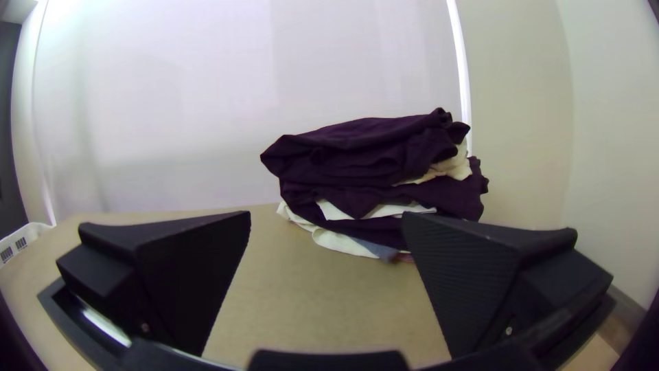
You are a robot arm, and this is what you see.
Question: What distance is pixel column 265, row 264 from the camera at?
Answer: About 0.312 metres.

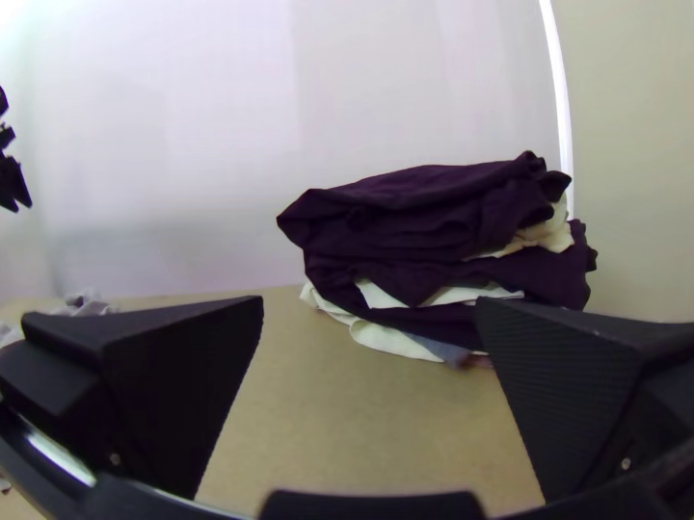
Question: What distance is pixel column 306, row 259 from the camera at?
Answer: About 0.412 metres.

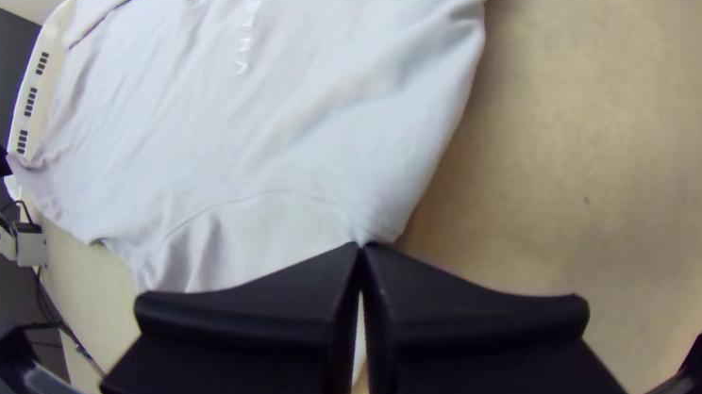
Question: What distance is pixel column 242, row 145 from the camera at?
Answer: About 0.186 metres.

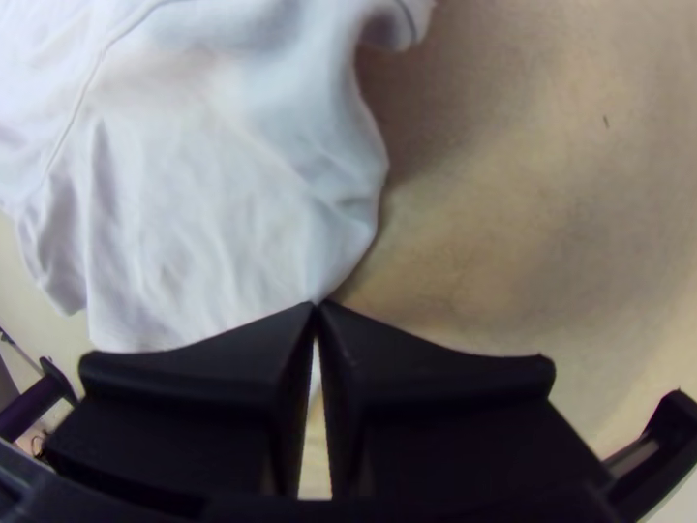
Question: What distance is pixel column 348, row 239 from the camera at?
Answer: About 0.099 metres.

